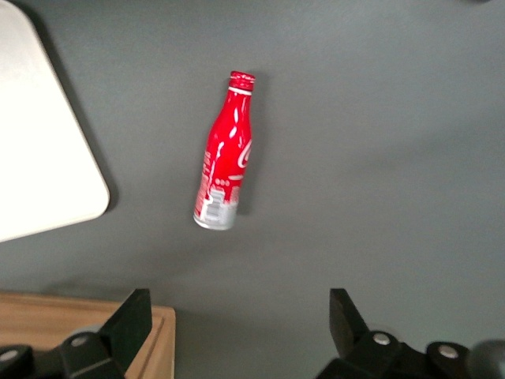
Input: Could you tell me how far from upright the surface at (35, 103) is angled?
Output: 89 degrees
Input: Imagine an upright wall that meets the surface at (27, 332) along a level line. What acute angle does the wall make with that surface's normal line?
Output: 89 degrees
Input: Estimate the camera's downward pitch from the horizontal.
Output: 70 degrees
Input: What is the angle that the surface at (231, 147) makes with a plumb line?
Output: 82 degrees
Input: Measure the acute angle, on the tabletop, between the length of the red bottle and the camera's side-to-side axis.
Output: 77 degrees
